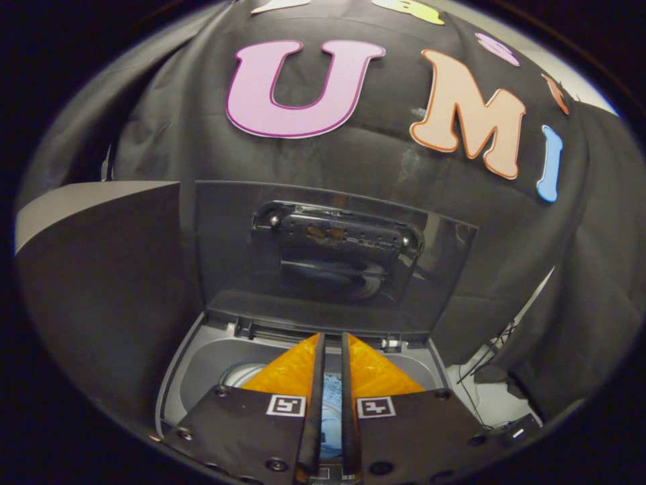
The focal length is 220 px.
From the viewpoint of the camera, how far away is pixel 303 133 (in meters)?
0.342

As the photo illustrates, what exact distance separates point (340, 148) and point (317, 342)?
348 mm

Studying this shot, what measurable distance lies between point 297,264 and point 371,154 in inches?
10.23

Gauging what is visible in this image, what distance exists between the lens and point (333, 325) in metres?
0.282

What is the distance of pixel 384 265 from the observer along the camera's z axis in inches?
9.43

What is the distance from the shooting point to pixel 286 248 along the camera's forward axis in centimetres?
23.4

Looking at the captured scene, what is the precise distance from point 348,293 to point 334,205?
0.122 metres

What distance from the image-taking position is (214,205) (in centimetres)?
22.3

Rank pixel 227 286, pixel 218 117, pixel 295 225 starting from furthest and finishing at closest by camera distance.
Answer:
pixel 218 117 → pixel 227 286 → pixel 295 225

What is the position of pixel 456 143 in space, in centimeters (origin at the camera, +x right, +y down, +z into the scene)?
(24.7, -22.2, 32.2)

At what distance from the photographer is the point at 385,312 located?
272 mm

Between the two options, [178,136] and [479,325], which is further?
[479,325]

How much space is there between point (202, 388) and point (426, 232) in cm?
36.0

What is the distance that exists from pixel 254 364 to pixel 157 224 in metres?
0.252

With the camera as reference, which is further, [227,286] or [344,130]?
[344,130]

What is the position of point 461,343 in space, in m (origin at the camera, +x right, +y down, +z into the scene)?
(0.491, 0.415, 0.600)

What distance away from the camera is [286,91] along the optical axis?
308mm

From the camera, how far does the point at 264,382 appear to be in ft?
0.255

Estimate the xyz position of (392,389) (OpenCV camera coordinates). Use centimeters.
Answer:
(2.8, 7.2, 7.1)

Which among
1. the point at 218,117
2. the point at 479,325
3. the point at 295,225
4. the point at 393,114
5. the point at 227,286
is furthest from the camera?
the point at 479,325

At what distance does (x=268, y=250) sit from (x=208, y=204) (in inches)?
3.64

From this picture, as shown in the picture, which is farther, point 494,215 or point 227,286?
point 494,215

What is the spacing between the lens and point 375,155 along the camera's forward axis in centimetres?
35.5
